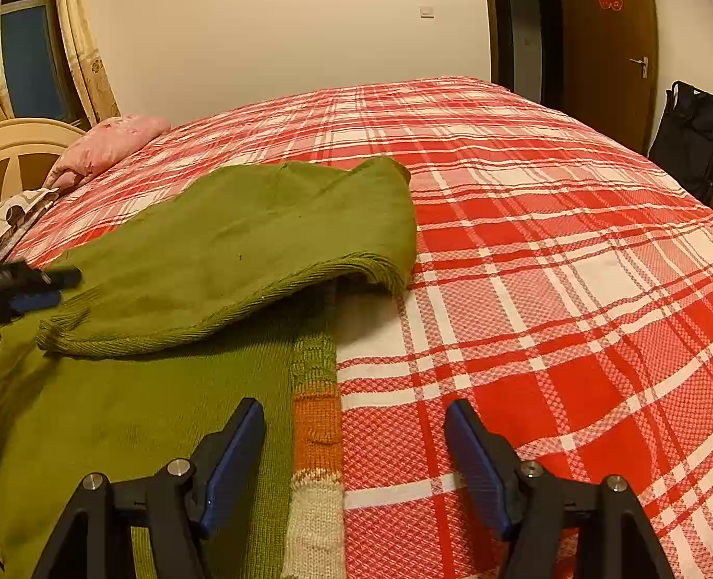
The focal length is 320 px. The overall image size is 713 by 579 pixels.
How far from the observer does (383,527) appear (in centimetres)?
8.6

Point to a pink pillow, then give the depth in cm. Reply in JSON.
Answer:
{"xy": [115, 139], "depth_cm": 90.3}

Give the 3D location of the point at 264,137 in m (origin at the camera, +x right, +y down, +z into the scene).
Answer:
(-0.157, -0.267, 0.498)

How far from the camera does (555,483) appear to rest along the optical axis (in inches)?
2.34

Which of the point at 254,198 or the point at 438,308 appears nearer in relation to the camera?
the point at 438,308

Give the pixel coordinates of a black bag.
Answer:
(694, 136)

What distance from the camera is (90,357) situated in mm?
159

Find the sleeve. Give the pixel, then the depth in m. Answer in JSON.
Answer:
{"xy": [246, 251], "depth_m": 0.201}

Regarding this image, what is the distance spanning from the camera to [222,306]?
160 millimetres

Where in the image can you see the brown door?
[606, 37]

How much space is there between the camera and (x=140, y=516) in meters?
0.052

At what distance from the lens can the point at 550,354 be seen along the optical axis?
127mm

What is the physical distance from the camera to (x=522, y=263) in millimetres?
180

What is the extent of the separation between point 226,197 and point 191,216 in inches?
1.52

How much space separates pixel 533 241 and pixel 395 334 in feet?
0.414

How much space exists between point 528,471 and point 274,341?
122mm

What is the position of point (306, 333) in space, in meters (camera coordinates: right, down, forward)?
(-0.024, 0.021, 0.150)

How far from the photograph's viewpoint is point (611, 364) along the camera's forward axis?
11.4cm

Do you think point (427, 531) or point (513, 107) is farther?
point (513, 107)

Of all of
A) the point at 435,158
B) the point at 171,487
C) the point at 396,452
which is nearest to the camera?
the point at 171,487

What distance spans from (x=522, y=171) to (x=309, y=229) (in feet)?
0.797
